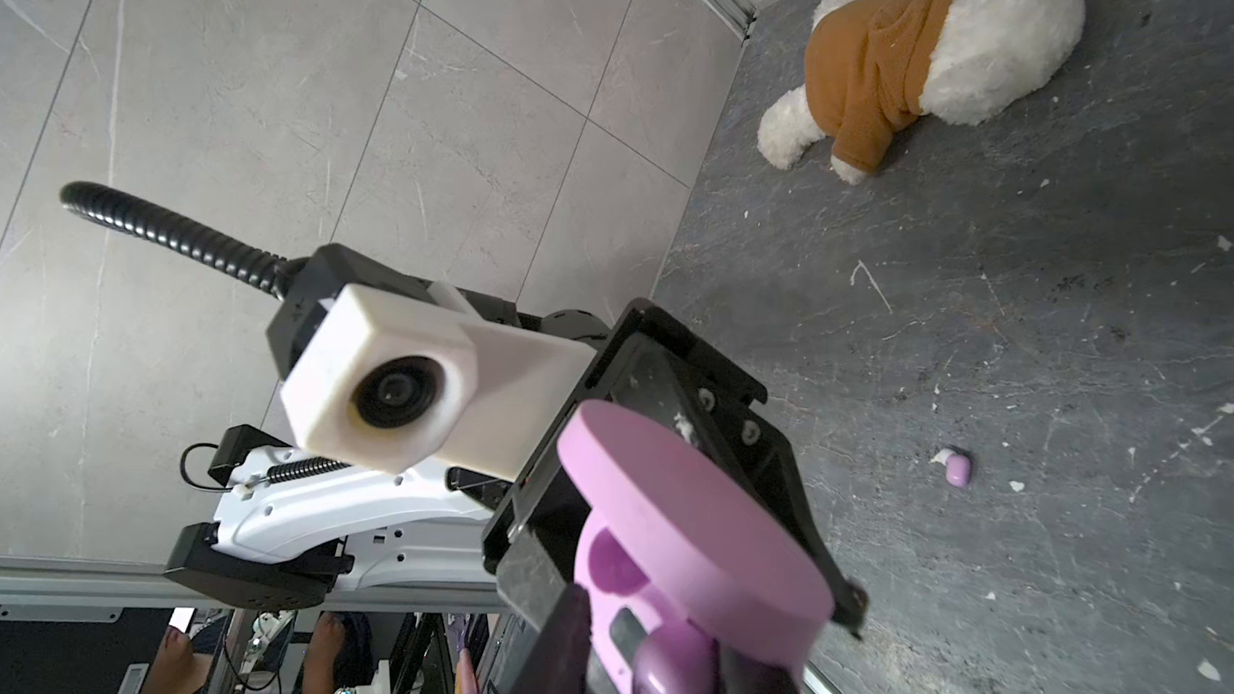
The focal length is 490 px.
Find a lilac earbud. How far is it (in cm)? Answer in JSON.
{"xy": [671, 685], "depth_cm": 7.6}
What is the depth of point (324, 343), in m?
0.104
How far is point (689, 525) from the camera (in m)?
0.080
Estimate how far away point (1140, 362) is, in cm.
30.7
